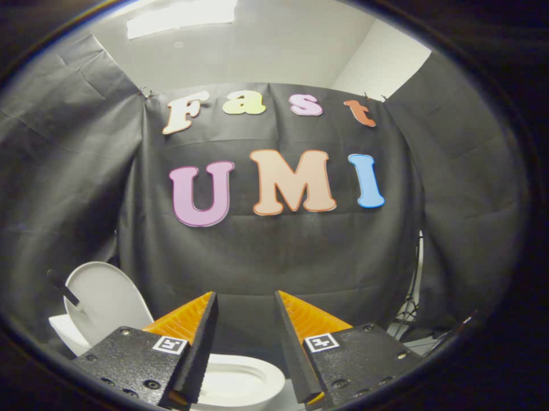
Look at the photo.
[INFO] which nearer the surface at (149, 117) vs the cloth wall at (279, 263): The cloth wall at (279, 263)
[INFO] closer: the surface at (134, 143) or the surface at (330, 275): The surface at (330, 275)
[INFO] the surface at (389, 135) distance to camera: 895 mm
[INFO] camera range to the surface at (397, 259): 662 mm
